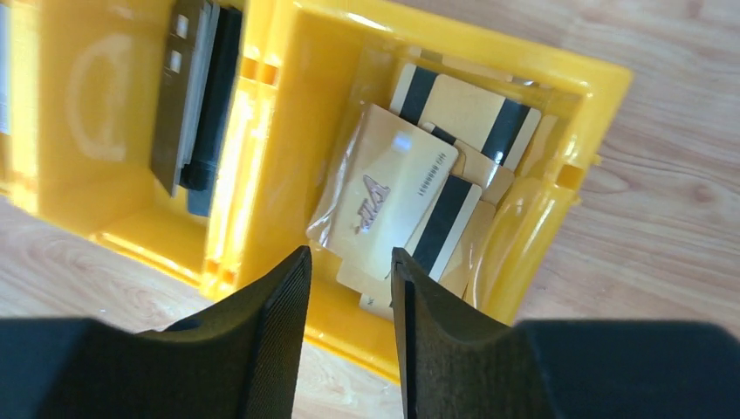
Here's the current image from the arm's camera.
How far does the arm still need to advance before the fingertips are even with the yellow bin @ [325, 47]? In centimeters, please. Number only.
6.7
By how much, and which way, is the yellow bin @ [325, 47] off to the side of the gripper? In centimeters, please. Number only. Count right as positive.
-1.1
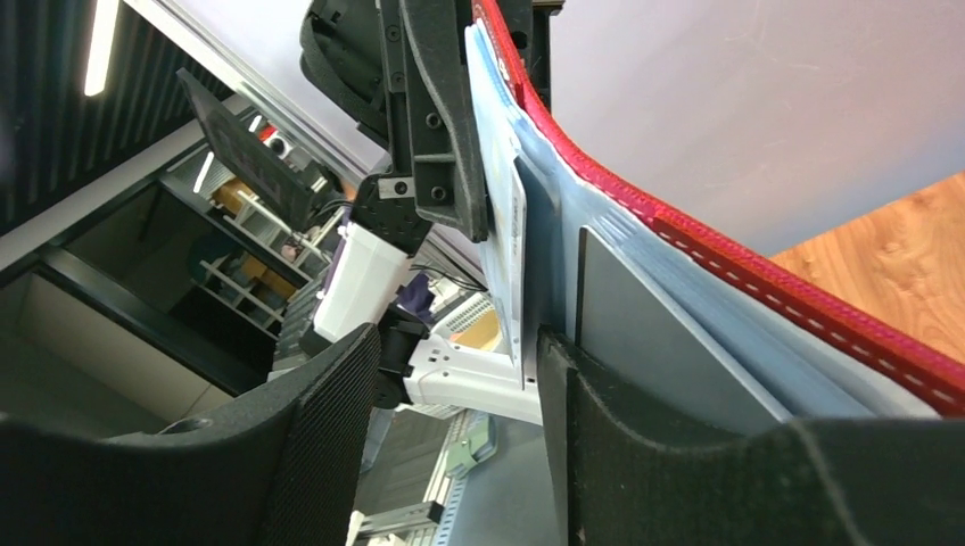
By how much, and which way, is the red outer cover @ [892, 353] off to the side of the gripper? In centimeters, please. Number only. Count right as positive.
5.5
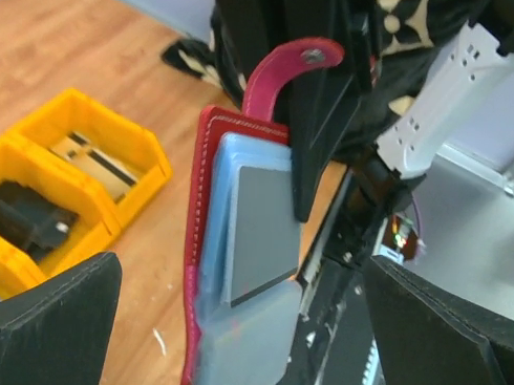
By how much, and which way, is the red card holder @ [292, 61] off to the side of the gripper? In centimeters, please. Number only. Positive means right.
2.1
